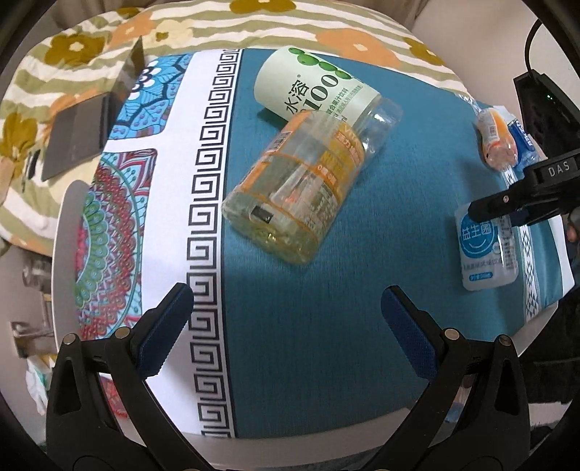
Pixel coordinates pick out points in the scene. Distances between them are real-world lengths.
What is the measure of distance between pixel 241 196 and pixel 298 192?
2.8 centimetres

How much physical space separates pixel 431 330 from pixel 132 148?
0.247 metres

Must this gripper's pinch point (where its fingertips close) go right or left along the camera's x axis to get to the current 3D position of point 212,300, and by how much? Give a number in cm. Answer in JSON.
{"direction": "left", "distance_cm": 5.1}

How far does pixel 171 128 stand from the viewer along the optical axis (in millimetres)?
172

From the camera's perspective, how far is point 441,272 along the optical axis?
165mm

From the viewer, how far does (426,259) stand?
0.166 m

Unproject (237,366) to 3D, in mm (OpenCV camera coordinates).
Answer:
(-35, 99, 128)

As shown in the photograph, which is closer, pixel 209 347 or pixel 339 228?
pixel 209 347

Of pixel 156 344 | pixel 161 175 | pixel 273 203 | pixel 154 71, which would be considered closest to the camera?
pixel 156 344

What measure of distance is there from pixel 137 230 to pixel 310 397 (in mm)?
181

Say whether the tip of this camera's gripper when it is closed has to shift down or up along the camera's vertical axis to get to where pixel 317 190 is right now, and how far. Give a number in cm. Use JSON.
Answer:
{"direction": "up", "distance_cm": 5.0}

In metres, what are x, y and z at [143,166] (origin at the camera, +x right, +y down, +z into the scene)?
(-0.125, -0.048, 0.159)

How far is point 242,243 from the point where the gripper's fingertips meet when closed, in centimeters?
4.3

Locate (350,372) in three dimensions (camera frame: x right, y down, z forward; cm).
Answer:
(4.6, 11.2, 13.4)

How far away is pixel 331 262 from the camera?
15.7 centimetres

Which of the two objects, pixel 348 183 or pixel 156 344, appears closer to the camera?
pixel 156 344

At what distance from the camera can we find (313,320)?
0.470 feet

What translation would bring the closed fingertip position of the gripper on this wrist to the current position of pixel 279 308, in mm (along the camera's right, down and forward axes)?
(-6, 24, 13)

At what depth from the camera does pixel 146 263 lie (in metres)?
0.139

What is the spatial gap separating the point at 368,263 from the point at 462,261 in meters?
0.099

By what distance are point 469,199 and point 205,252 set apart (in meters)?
0.277

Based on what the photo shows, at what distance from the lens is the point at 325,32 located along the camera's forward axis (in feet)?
1.785

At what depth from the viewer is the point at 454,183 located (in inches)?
7.74

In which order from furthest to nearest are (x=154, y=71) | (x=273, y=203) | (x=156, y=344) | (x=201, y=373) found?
1. (x=154, y=71)
2. (x=201, y=373)
3. (x=273, y=203)
4. (x=156, y=344)

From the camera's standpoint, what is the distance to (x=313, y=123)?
120 mm

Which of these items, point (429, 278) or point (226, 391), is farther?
point (429, 278)
